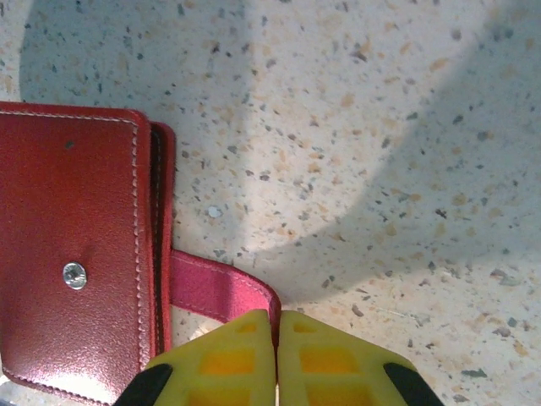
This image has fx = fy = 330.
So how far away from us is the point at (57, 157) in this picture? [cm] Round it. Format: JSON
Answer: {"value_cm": 10}
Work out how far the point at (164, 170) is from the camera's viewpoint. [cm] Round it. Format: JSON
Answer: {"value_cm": 10}
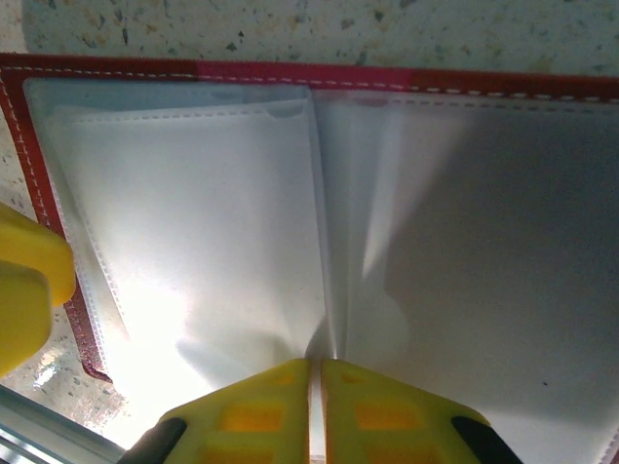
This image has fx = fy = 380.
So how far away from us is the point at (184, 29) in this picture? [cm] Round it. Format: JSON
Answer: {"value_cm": 8}
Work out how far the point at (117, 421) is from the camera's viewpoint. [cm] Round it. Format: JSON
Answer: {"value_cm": 16}
